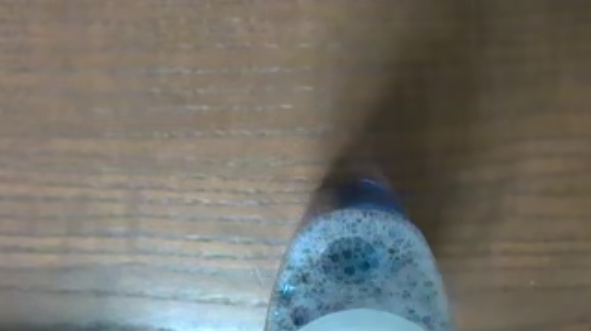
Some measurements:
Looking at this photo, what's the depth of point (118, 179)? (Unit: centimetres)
24.1 cm.
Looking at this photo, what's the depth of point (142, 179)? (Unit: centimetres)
24.0 cm.
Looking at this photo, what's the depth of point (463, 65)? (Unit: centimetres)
22.7 cm.
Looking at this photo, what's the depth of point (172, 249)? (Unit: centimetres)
24.1 cm.
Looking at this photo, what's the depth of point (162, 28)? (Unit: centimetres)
23.7 cm.
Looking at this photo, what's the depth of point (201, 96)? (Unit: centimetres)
23.7 cm.
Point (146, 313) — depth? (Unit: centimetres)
24.3 cm.
